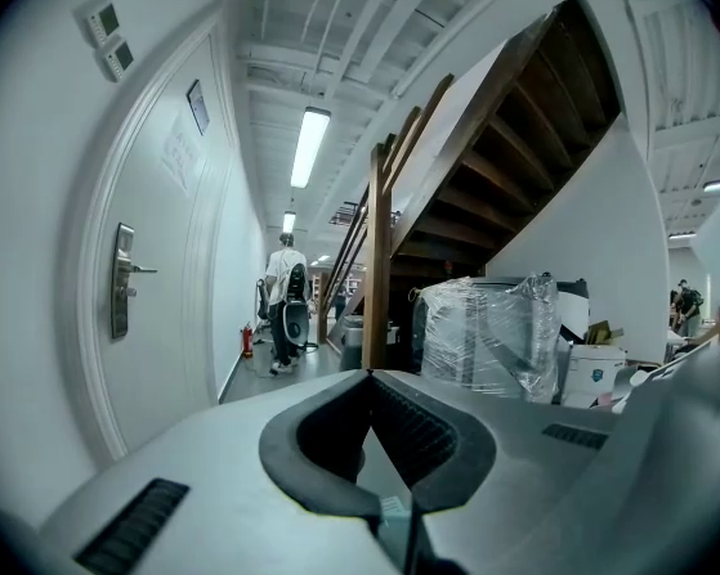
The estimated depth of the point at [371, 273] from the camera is 1.80 metres.
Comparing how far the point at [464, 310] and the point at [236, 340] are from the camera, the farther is the point at [236, 340].
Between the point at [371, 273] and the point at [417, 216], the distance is 0.66 metres.
